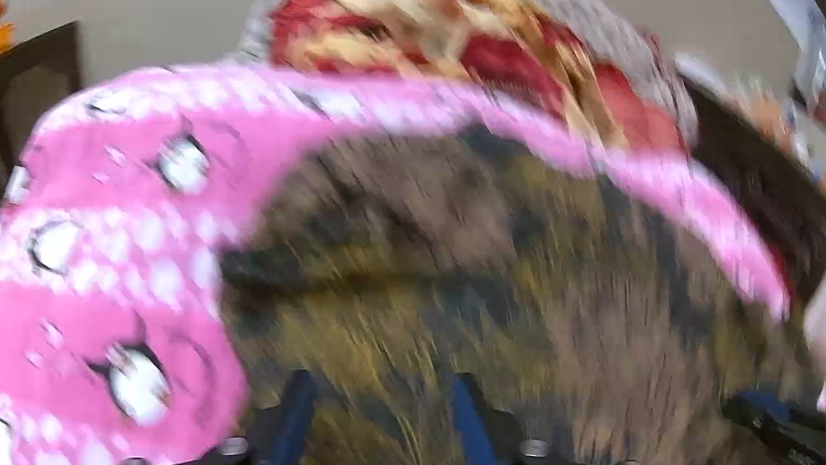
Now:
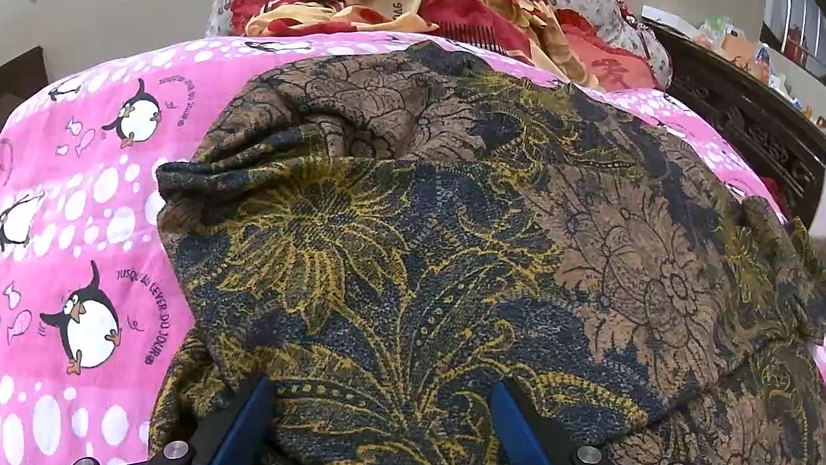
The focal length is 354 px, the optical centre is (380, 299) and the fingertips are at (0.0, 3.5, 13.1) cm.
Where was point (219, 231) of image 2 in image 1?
[270, 316]
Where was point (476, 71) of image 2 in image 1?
[516, 159]
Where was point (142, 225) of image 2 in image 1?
[190, 286]
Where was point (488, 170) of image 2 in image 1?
[514, 281]
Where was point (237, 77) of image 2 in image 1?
[289, 142]
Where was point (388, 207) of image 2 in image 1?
[421, 307]
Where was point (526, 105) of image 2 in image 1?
[557, 202]
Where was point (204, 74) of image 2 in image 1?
[256, 131]
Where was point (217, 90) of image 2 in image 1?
[268, 154]
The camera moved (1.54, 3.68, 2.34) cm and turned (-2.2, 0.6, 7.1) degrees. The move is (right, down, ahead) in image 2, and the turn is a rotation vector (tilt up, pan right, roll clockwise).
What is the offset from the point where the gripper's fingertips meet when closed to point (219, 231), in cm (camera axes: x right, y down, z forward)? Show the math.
In image 1: (270, 316)
Lens distortion: too large to triangulate
Estimated depth ≈ 13.7 cm
Right of the camera ≈ -6.8 cm
Down from the camera ≈ -2.9 cm
From the fingertips = (right, down, depth) - fingertips = (-6.8, -2.9, 13.7) - (0.0, 3.5, 13.1) = (-6.8, -6.4, 0.6) cm
Would the fingertips close on that exact spot? no
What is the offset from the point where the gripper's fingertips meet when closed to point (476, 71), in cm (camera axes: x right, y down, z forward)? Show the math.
In image 1: (516, 159)
Lens distortion: too large to triangulate
Estimated depth ≈ 20.0 cm
Right of the camera ≈ 6.6 cm
Down from the camera ≈ -15.7 cm
From the fingertips = (right, down, depth) - fingertips = (6.6, -15.7, 20.0) - (0.0, 3.5, 13.1) = (6.6, -19.2, 6.9) cm
Would the fingertips close on that exact spot? no
